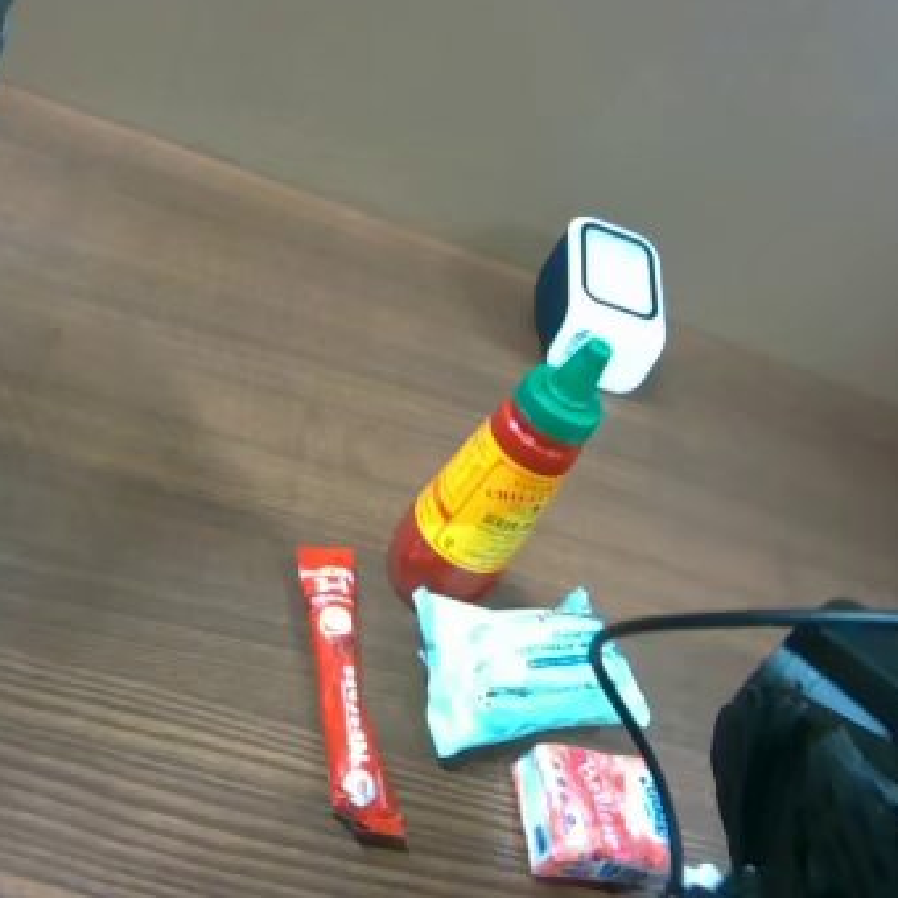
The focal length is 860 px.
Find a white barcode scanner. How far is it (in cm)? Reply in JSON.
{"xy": [598, 286], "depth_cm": 68.4}
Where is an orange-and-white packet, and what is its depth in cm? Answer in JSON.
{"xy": [363, 796], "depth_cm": 38.1}
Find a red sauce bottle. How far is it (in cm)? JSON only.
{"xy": [468, 524], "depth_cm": 43.8}
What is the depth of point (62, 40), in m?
0.693
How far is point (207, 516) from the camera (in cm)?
47.6
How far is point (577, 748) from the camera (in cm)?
42.2
